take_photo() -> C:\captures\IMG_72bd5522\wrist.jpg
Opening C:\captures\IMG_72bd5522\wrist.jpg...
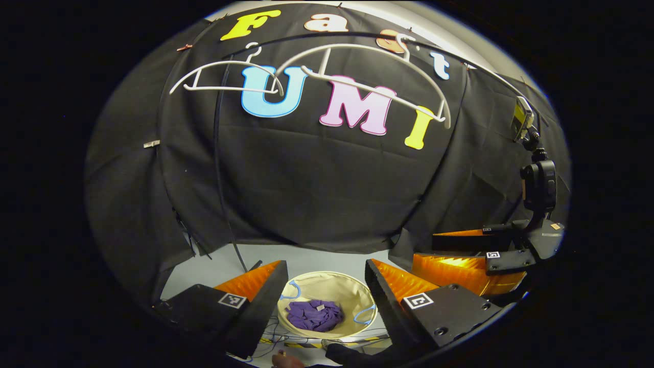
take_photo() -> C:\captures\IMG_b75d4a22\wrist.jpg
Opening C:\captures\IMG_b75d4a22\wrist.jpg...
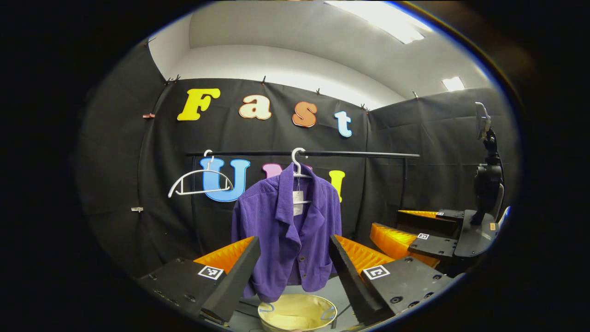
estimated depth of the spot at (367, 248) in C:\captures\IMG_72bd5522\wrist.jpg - 100 cm
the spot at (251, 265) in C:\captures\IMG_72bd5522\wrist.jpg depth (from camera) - 81 cm
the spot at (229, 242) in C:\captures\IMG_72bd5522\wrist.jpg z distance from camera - 87 cm
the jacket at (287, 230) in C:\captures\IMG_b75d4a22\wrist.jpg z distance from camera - 39 cm
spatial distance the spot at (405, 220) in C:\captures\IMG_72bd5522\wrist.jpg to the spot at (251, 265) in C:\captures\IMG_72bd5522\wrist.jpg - 101 cm
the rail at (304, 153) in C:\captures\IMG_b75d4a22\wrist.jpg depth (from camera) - 47 cm
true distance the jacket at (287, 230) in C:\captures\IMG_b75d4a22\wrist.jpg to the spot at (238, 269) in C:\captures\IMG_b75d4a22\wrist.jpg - 33 cm
